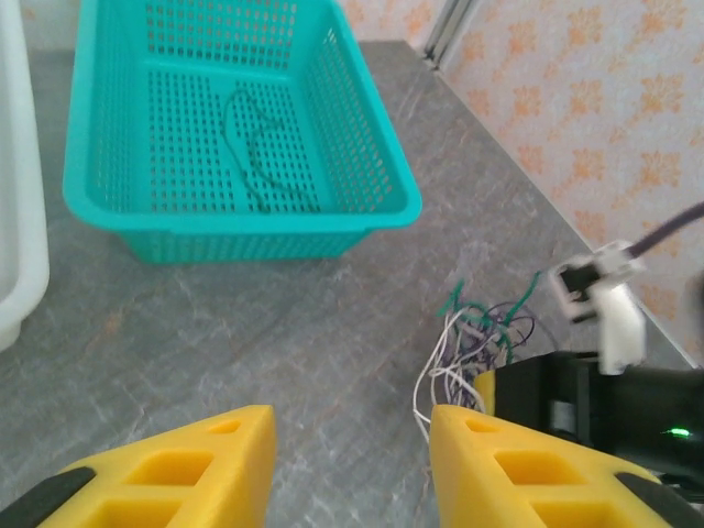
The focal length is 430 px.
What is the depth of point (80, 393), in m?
0.305
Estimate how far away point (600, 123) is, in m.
0.607
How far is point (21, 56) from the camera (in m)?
0.316
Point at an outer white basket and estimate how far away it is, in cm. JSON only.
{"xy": [23, 217], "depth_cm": 25.2}
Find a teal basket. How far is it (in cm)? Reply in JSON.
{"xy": [233, 138], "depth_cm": 47.9}
